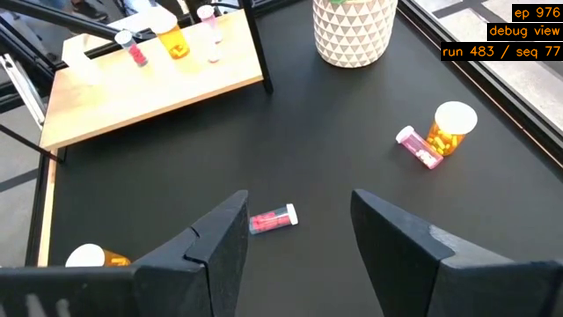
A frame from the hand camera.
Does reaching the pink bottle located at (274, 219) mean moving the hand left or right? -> left
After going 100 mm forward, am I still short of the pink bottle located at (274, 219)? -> Yes
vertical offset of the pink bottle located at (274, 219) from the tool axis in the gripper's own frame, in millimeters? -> 150 down
